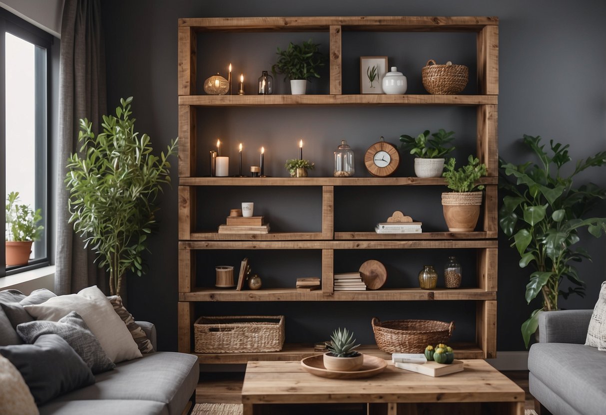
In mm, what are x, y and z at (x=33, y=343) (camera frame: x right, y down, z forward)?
(-1101, 556, 2264)

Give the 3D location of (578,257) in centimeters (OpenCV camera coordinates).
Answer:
(190, 34, 384)

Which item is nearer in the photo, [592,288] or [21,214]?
[21,214]

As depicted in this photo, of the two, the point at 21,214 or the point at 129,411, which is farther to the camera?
the point at 21,214

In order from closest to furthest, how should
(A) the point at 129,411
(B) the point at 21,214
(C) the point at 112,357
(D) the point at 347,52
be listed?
1. (A) the point at 129,411
2. (C) the point at 112,357
3. (B) the point at 21,214
4. (D) the point at 347,52

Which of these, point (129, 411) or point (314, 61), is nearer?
point (129, 411)

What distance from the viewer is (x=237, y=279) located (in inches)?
153

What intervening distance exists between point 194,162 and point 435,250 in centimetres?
182

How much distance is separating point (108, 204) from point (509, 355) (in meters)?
2.92

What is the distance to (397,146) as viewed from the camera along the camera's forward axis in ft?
12.9

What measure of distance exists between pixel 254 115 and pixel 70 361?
2.21m

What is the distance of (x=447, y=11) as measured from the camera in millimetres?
3895

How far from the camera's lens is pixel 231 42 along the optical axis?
3924mm

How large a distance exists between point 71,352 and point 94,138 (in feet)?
5.73

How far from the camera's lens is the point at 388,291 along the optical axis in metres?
3.68

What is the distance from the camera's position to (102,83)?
12.5ft

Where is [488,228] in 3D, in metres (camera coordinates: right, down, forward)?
(1.23, 0.14, 3.67)

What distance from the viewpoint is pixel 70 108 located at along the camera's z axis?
3.44 m

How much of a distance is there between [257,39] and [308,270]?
168 centimetres

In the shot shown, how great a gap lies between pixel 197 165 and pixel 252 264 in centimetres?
81

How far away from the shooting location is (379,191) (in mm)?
3961

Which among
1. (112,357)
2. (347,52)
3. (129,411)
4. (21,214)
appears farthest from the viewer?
(347,52)

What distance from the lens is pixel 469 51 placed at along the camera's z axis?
394 centimetres
